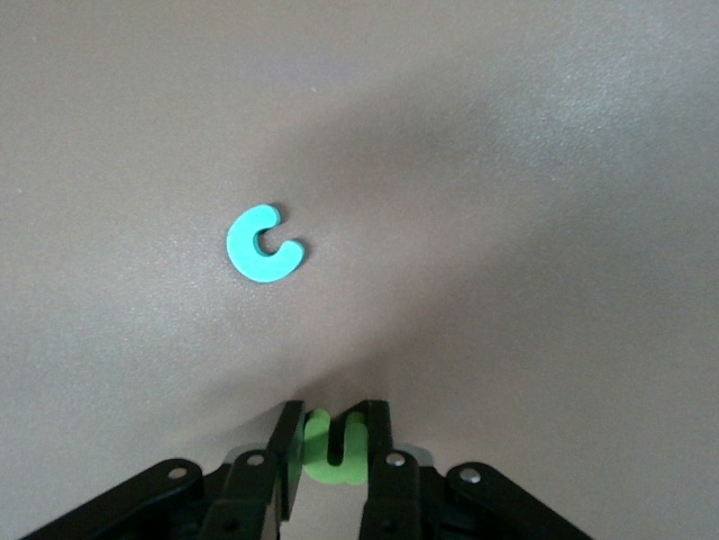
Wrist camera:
Q: Could you estimate how far the spot at (300, 353) is from the camera?
A: It's roughly 0.155 m from the lens.
Q: Can you estimate how far the spot at (278, 19) is from the spot at (36, 187)?
A: Around 0.100 m, point to point.
Q: Find out if the spot at (58, 241) is farther than 0.1 m from the camera
True or false?
A: true
Q: Of the spot at (190, 509) and the spot at (36, 187), which lies nearer to the camera?
A: The spot at (190, 509) is closer.
Q: Give me the depth of the spot at (552, 90).
A: Looks like 0.145 m.
Q: Find the distance between the spot at (278, 19) and the camera.
A: 0.142 m or so.
